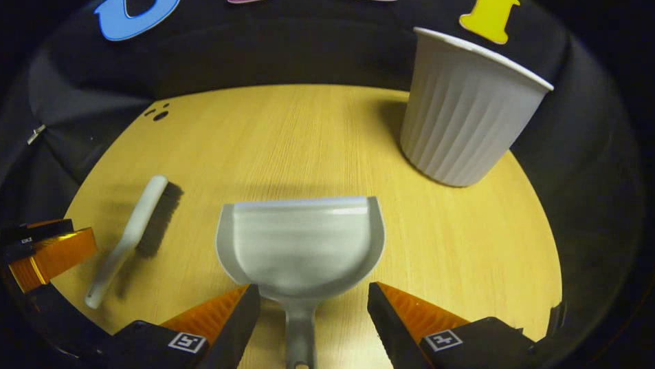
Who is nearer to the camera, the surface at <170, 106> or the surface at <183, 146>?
The surface at <183, 146>.
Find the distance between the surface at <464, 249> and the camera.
26.0 cm.
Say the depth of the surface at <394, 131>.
41.4 cm.
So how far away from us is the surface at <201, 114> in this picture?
45.3 cm.
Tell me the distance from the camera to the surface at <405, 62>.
41.1 cm.
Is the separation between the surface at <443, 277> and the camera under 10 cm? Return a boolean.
False
